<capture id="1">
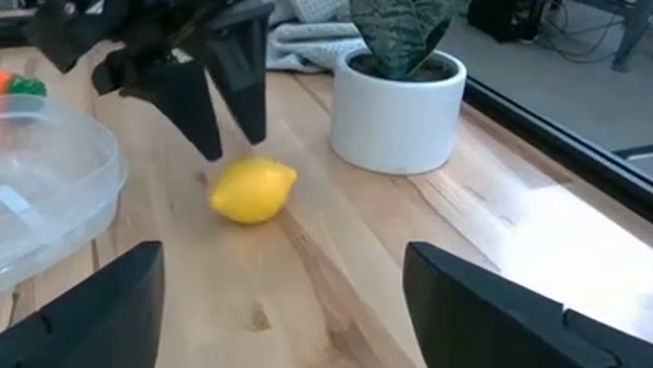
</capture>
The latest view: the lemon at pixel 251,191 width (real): 4.7 cm
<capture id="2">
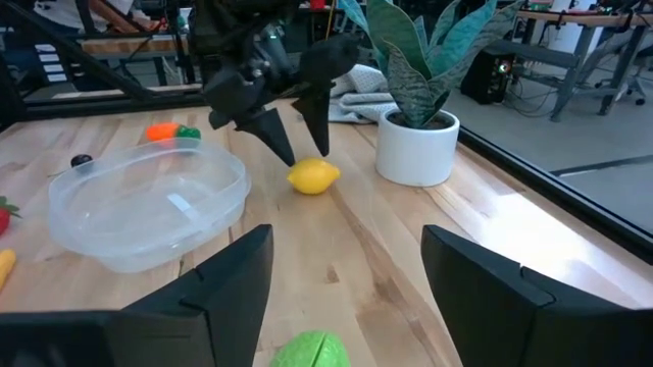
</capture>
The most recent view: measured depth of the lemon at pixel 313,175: 37.6 cm
